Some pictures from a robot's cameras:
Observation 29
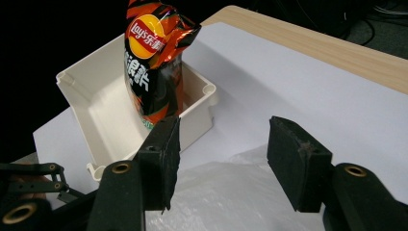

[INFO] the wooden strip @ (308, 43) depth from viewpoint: 43.1 cm
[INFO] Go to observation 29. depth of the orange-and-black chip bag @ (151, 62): 26.8 cm
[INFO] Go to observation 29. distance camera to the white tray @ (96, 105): 46.1 cm
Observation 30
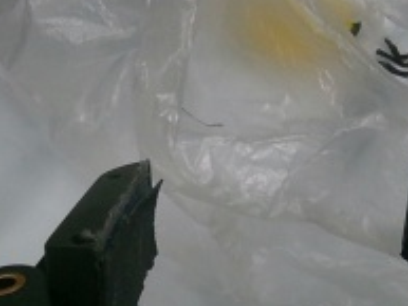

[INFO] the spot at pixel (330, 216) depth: 21.1 cm
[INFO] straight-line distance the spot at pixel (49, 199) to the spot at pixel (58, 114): 5.9 cm
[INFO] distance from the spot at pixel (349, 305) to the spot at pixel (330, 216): 4.3 cm
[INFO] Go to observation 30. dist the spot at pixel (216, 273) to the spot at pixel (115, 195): 12.3 cm
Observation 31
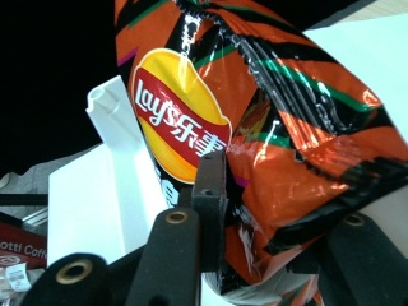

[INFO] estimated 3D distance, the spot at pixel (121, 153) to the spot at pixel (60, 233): 11.2 cm
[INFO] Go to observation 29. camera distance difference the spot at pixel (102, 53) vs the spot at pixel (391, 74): 10.8 cm
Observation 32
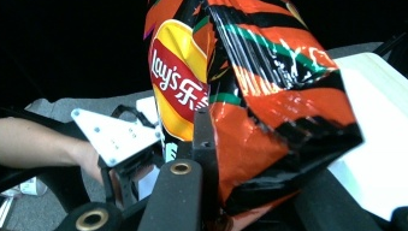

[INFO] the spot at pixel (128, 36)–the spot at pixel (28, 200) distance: 89.5 cm
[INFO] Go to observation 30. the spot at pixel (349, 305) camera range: 18.3 cm
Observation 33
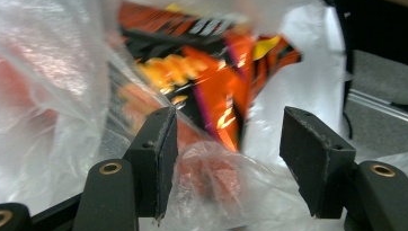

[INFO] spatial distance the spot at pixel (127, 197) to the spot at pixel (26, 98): 15.3 cm
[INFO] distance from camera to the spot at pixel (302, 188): 8.5 cm
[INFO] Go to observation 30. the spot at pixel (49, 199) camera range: 23.1 cm
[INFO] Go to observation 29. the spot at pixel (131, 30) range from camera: 28.8 cm
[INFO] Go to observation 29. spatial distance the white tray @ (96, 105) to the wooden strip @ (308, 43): 47.1 cm
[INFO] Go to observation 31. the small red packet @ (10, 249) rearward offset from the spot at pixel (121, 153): 67.8 cm
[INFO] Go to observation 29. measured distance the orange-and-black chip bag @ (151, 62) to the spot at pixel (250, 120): 17.4 cm
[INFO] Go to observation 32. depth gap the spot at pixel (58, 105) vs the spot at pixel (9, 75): 34.0 cm
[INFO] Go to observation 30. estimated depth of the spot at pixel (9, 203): 23.1 cm
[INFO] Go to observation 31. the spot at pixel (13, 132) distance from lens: 107.2 cm
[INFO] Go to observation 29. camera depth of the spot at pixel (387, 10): 129.6 cm
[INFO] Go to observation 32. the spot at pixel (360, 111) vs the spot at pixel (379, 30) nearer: The spot at pixel (360, 111)
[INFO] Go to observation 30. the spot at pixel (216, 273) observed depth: 19.7 cm
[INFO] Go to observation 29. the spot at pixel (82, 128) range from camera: 38.2 cm
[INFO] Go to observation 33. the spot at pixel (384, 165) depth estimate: 6.7 cm
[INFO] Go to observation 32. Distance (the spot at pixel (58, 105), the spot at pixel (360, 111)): 161.9 cm
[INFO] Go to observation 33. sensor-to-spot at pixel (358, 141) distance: 103.7 cm
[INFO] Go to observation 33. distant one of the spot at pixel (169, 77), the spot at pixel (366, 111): The spot at pixel (366, 111)
